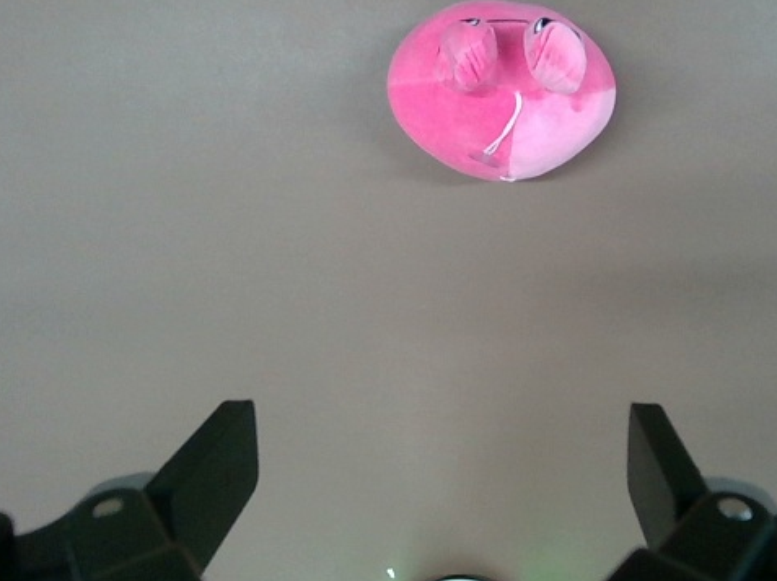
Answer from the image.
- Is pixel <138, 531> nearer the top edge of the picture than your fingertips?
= no
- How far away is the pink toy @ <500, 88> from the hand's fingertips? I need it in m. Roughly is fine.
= 0.34
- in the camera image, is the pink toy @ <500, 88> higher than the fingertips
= yes
